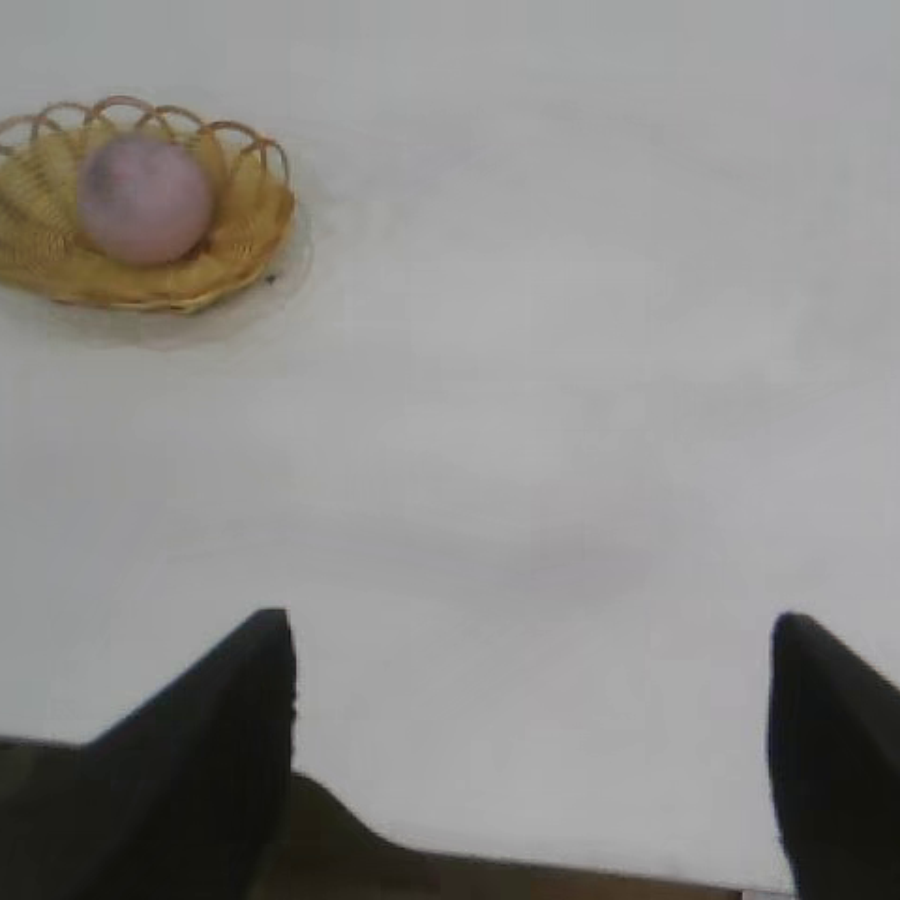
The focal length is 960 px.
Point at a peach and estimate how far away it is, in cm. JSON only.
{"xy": [145, 195], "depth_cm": 45.8}
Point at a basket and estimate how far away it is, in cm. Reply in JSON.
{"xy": [6, 227], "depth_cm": 49.0}
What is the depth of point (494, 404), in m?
0.446
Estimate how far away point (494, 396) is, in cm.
44.8
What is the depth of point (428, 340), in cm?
46.7
